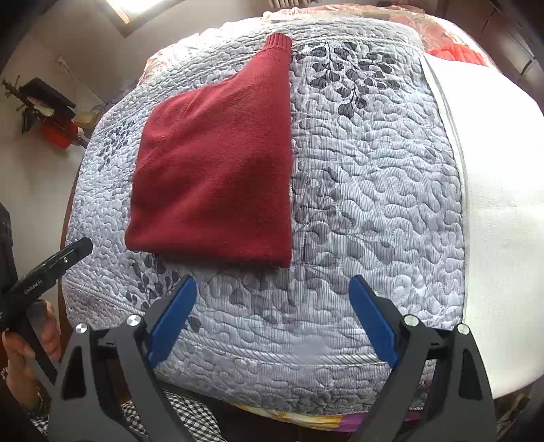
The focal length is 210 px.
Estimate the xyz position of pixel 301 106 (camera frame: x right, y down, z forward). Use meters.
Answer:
(0.041, -0.164, 0.257)

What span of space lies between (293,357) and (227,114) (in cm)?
30.4

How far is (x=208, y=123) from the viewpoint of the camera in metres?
0.24

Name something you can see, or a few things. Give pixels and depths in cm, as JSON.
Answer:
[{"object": "dark red knit sweater", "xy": [218, 173], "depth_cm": 22.8}]

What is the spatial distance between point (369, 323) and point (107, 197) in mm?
536

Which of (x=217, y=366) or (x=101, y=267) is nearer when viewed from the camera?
(x=217, y=366)

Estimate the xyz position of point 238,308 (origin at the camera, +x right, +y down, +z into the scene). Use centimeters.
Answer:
(-4.1, 10.2, 23.7)

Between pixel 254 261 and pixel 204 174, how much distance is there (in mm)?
119

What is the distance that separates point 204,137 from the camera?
0.806ft

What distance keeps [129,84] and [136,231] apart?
2249 millimetres

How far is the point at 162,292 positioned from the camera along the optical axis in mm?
284

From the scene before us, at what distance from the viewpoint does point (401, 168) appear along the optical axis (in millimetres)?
209

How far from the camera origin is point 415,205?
200mm

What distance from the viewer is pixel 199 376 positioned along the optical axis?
0.784 ft

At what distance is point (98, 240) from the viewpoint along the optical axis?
360mm

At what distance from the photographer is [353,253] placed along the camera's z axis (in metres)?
0.21

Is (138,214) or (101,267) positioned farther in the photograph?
(101,267)

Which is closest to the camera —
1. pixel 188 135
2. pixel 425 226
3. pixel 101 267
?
pixel 425 226
